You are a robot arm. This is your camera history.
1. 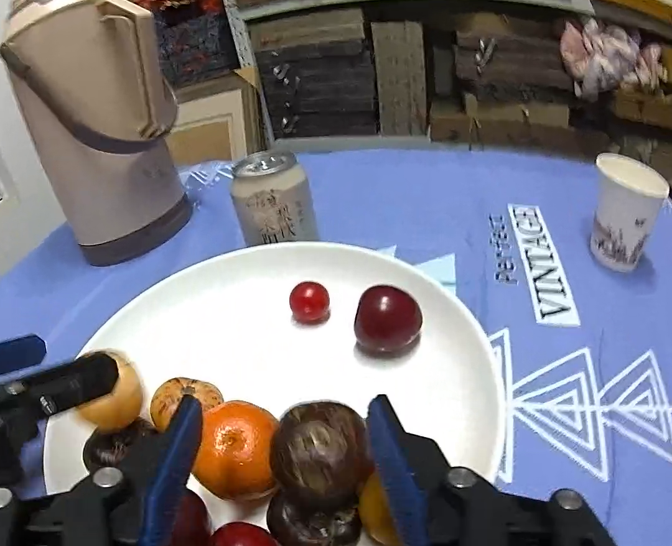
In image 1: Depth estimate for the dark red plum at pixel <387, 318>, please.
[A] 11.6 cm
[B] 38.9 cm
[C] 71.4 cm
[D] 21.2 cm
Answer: D
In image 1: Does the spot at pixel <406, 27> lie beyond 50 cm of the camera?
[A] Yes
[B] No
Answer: A
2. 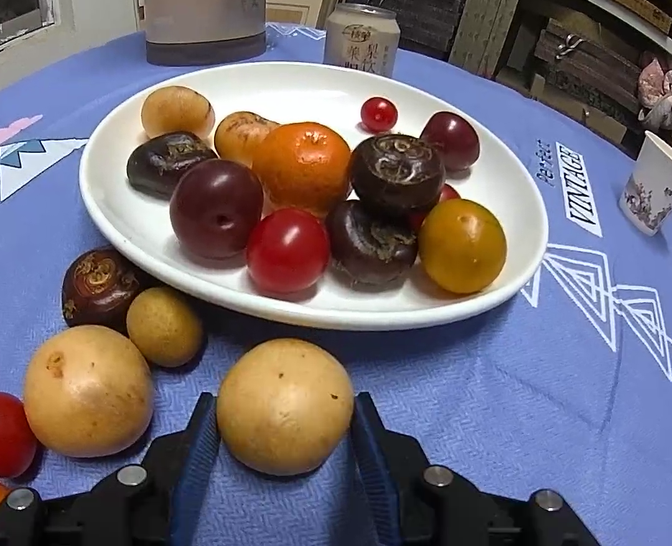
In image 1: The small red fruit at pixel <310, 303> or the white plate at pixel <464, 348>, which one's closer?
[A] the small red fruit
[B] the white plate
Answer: B
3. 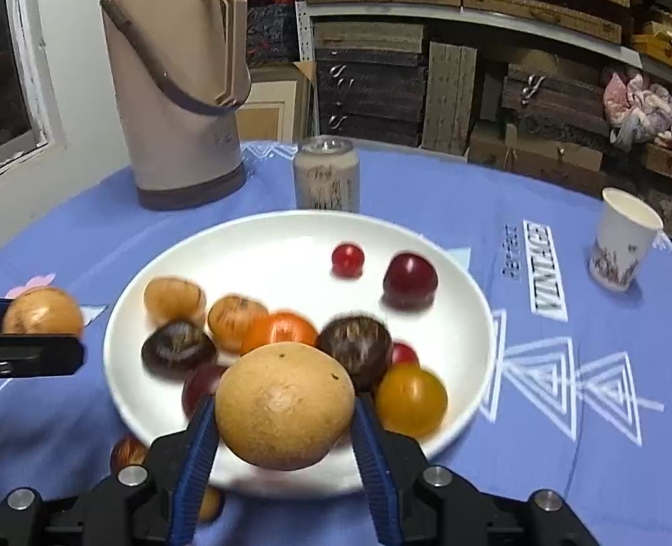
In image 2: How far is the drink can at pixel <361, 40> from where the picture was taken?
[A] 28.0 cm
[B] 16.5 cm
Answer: A
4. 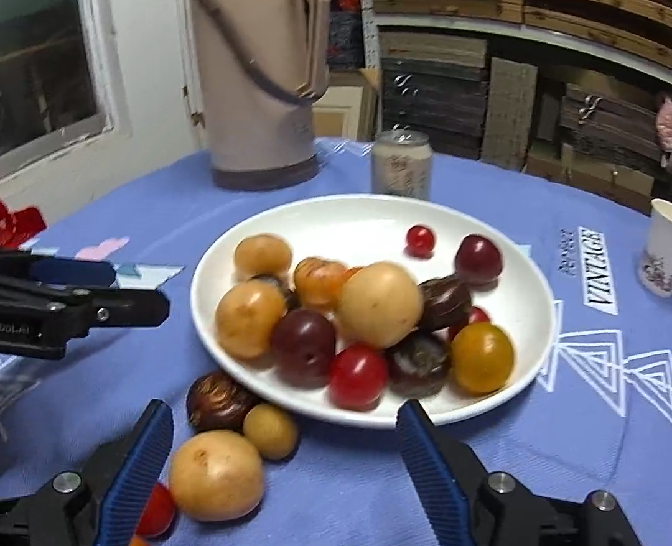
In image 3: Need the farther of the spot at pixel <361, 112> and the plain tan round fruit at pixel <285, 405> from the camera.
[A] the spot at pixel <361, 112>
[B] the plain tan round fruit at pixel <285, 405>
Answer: A
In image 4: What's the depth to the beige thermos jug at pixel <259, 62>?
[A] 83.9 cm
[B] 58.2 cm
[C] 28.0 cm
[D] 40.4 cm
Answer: D
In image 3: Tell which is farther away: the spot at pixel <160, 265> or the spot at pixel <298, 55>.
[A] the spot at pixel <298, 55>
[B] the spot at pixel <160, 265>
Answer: A
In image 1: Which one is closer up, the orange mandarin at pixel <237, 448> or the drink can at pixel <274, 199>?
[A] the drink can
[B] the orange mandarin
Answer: B
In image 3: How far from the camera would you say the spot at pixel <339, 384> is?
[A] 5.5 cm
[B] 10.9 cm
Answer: B
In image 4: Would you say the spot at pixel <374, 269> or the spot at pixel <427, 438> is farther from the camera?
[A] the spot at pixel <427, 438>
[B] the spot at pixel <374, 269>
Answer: B
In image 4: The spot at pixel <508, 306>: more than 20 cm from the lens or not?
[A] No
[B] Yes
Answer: B
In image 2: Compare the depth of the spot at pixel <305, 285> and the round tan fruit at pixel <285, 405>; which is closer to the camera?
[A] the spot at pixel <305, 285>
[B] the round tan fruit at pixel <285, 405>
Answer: B
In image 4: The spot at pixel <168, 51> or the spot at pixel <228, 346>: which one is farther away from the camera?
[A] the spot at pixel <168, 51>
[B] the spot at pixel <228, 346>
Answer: A
